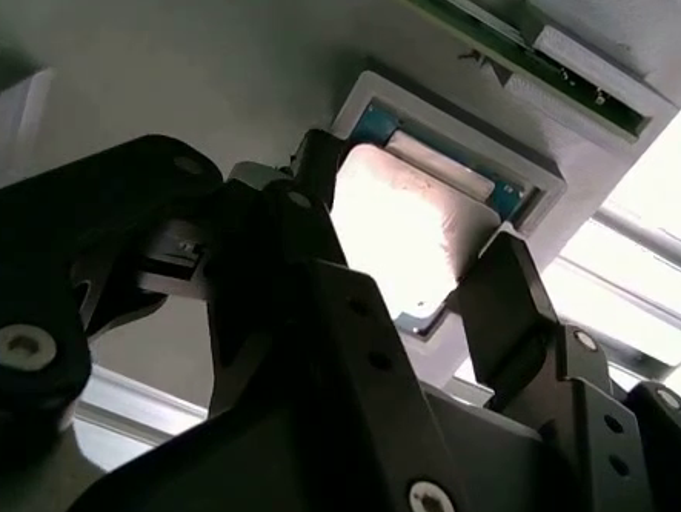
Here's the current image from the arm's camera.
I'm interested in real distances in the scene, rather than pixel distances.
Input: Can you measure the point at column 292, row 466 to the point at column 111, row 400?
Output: 17.7 centimetres
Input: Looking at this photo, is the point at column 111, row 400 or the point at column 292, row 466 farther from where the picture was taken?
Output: the point at column 111, row 400
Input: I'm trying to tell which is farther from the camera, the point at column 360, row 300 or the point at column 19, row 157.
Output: the point at column 19, row 157
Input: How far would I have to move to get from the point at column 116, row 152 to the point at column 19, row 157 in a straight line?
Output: 7.5 centimetres
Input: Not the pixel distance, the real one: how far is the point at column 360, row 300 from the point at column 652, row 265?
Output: 12.5 centimetres
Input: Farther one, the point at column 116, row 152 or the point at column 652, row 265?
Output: the point at column 652, row 265
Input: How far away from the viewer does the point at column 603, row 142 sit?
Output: 12.6 centimetres
